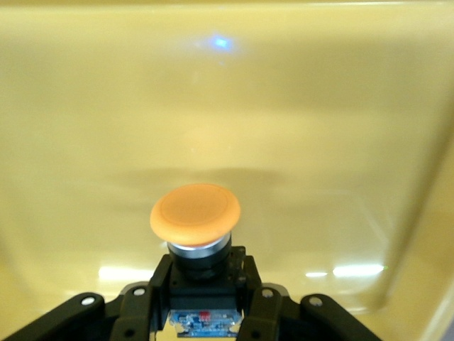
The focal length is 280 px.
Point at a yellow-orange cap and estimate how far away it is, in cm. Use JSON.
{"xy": [197, 213], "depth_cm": 12.4}
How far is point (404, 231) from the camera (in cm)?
18.3
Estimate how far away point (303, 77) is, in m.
0.137
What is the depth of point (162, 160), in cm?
15.9
